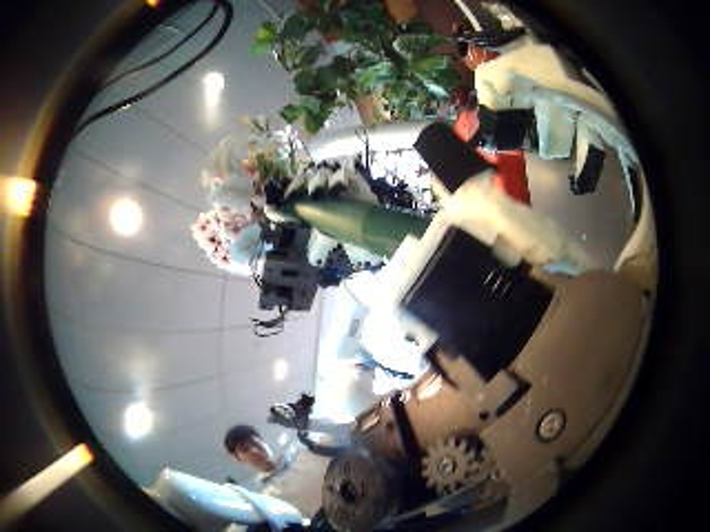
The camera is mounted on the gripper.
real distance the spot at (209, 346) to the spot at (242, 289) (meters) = 0.69
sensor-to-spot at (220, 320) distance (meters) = 1.32
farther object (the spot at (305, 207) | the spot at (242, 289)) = spot at (242, 289)
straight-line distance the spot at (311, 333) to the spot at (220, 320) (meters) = 1.73
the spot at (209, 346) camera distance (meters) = 1.17
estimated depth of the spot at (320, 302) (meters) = 3.05
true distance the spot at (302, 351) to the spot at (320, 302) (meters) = 0.93
